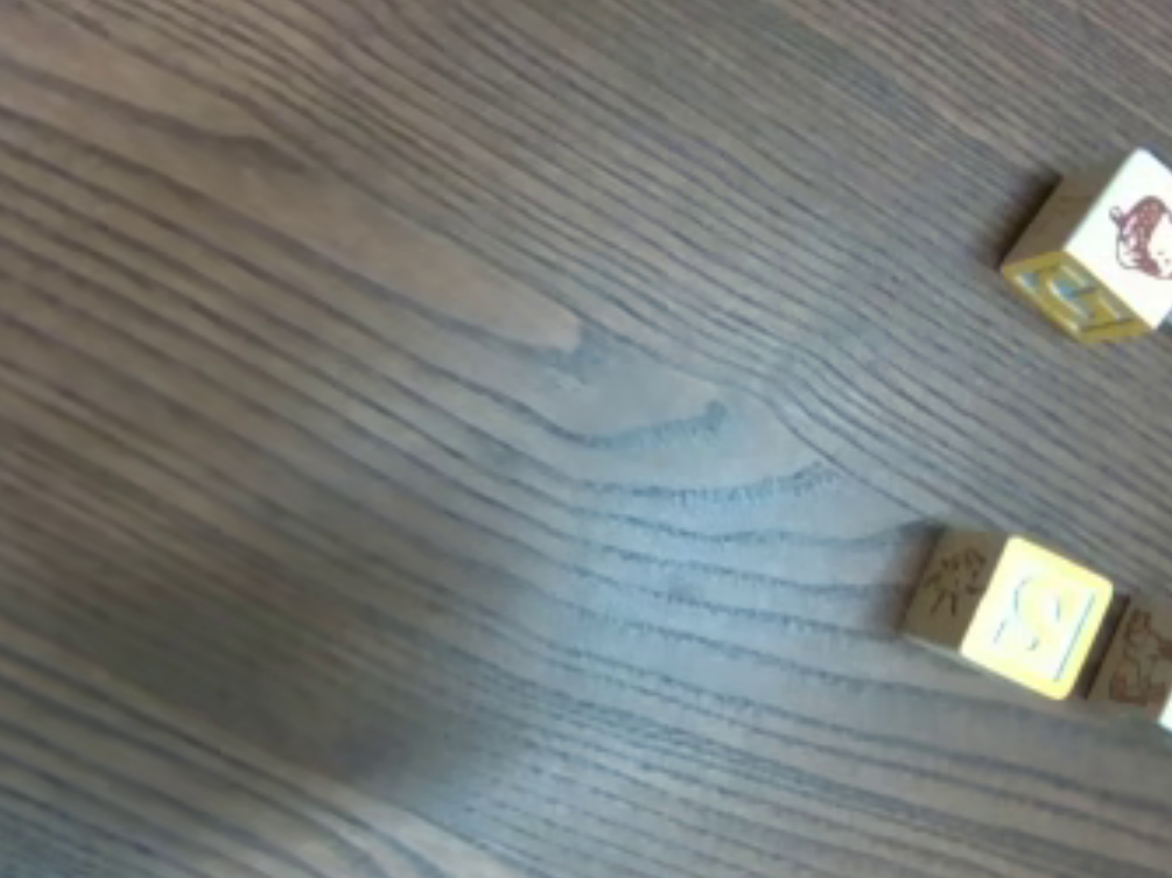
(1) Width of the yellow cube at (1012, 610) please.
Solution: 4.1 cm
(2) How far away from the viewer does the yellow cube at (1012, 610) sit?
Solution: 26.1 cm
